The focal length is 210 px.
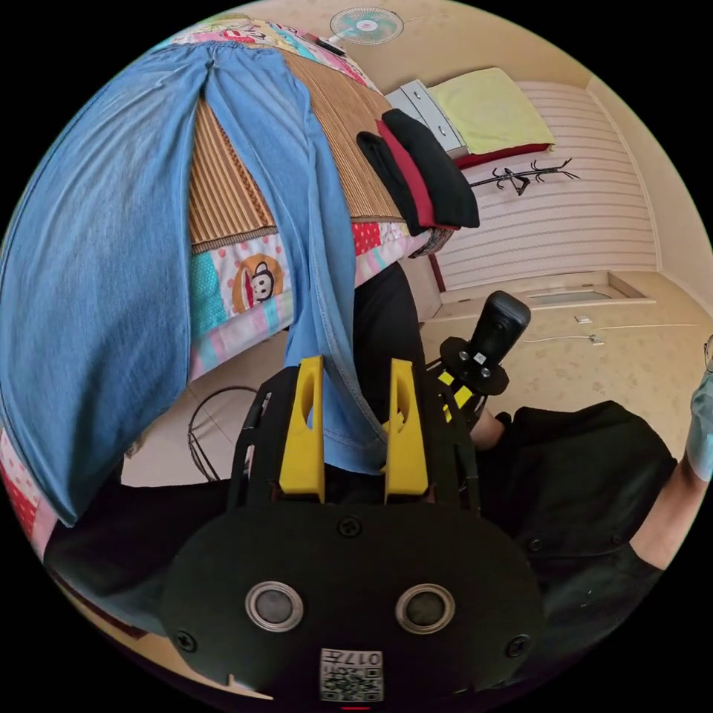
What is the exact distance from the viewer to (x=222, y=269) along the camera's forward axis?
0.242 m

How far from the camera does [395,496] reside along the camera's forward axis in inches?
2.39

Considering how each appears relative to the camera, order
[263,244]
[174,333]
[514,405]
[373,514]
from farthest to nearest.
[514,405] → [263,244] → [174,333] → [373,514]

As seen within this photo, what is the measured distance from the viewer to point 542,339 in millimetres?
1048

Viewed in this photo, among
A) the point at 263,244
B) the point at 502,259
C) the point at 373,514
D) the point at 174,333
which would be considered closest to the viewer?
the point at 373,514

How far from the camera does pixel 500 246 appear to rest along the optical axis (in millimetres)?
1904

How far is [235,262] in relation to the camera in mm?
257

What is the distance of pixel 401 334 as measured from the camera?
1.338ft

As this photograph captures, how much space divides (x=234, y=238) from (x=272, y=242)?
70mm

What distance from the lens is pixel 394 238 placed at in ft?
1.576

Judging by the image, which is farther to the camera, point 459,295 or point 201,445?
point 459,295

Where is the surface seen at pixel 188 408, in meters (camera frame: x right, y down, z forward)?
(-0.885, 0.234, 0.854)

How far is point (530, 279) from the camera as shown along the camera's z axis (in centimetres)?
189.3

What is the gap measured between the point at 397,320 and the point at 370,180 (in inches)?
14.35

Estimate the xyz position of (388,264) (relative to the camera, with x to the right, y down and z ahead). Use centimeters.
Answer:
(7.1, -24.0, 47.0)

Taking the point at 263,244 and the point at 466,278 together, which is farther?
the point at 466,278

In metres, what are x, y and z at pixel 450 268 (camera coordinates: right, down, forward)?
(1.241, -1.291, 2.523)

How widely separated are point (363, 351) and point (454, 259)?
2.731 m

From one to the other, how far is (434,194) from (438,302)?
2.433 metres

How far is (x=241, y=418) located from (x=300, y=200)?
1.106 meters

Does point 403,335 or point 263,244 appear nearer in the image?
point 263,244

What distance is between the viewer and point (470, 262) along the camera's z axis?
7.532 ft

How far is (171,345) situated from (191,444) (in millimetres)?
1011
